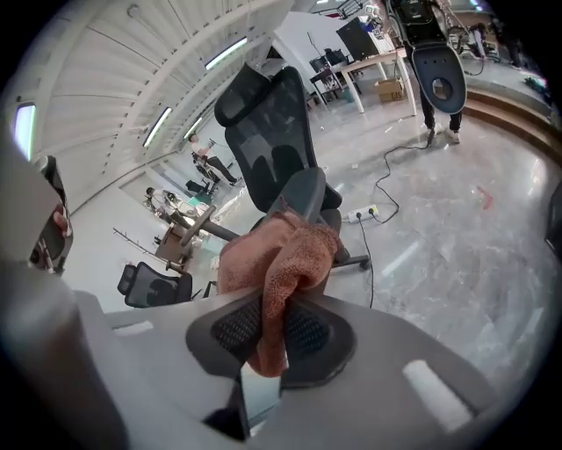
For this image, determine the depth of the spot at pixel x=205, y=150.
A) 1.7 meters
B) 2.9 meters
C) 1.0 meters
B
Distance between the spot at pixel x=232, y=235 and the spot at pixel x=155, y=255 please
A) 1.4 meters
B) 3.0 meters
B
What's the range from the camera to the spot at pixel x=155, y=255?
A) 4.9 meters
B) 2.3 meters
B
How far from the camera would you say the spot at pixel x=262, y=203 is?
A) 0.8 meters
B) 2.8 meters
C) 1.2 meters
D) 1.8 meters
A
